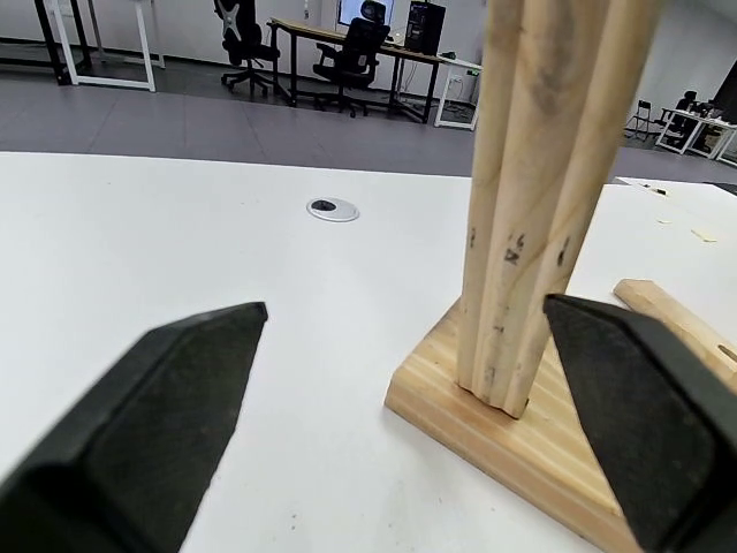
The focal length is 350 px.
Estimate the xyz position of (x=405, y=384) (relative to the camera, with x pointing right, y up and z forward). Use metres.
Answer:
(0.016, -0.051, 0.199)

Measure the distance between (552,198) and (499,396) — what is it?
0.105m

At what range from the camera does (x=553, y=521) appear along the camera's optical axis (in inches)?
7.19

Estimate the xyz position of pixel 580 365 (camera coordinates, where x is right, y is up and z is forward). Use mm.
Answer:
(46, -16, 80)

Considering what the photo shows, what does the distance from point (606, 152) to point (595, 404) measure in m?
0.079

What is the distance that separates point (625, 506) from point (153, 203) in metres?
0.419

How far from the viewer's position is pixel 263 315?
0.314 ft

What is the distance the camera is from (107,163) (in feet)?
1.291

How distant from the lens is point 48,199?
32.0 cm

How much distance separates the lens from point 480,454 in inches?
7.38

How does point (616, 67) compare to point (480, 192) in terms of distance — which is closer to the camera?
point (616, 67)

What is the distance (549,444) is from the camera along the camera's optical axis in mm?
182

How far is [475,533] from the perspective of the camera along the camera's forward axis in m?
0.171

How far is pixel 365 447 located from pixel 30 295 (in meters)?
0.245

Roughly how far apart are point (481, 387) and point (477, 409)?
0.054 feet

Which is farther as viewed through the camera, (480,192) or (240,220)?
(240,220)

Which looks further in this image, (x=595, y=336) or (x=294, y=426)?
(x=294, y=426)

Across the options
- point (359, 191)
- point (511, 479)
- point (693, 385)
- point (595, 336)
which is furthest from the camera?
point (359, 191)

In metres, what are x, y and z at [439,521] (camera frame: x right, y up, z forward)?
(0.030, -0.112, 0.172)

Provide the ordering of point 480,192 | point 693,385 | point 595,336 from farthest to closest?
point 480,192 > point 595,336 > point 693,385

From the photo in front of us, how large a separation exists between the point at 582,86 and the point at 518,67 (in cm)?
1.9

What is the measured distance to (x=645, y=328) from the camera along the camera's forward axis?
6.5 cm

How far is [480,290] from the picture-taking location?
156mm
